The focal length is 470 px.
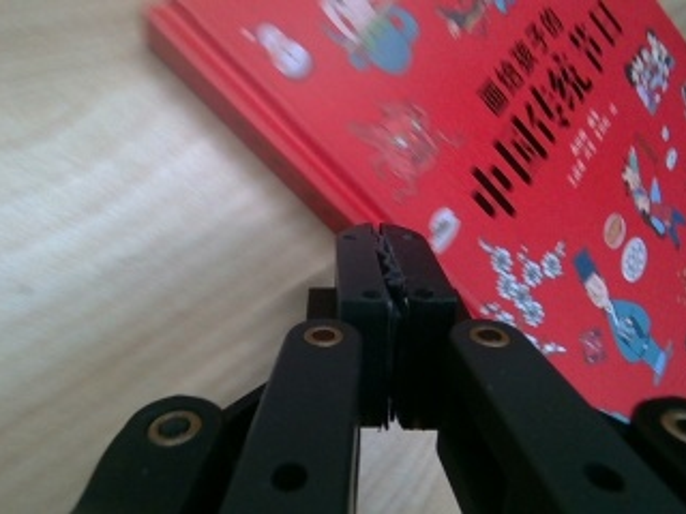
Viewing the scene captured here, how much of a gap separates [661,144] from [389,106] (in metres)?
0.12

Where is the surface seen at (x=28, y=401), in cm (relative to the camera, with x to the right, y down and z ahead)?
(-6.0, 2.8, 8.6)

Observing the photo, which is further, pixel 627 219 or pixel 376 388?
pixel 627 219

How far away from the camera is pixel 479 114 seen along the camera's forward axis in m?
0.13

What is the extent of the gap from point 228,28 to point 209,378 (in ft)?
0.26

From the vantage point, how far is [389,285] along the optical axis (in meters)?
0.08

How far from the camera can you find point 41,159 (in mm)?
94

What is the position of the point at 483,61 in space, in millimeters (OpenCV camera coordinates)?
(41, -57, 136)

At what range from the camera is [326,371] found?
2.49 inches

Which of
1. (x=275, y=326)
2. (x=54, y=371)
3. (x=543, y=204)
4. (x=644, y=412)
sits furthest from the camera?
(x=543, y=204)

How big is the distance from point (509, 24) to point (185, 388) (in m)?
0.14

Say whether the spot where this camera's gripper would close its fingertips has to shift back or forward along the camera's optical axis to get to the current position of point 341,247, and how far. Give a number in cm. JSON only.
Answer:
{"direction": "back", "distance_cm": 2.0}

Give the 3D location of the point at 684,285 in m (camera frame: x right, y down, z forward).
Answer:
(0.120, 0.010, 0.166)

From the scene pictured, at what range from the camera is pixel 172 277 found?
0.10 metres

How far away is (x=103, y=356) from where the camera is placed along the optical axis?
9.3cm

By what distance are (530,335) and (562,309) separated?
0.02 m

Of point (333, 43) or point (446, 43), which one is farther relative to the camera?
point (446, 43)

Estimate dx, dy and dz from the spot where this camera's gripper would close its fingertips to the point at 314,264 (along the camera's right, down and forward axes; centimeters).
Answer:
(-1.4, 0.0, 0.6)

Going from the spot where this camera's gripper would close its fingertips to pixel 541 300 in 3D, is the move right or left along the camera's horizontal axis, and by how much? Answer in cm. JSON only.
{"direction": "right", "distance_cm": 4.6}

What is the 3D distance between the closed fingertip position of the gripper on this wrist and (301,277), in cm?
1.8

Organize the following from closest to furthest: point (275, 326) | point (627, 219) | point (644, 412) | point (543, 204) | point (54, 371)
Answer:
point (644, 412) → point (54, 371) → point (275, 326) → point (543, 204) → point (627, 219)

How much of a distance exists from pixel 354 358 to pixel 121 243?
0.203 ft

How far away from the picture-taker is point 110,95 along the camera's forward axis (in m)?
0.10

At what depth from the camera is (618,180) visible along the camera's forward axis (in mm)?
159

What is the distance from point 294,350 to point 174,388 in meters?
0.04

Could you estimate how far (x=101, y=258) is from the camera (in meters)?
0.10
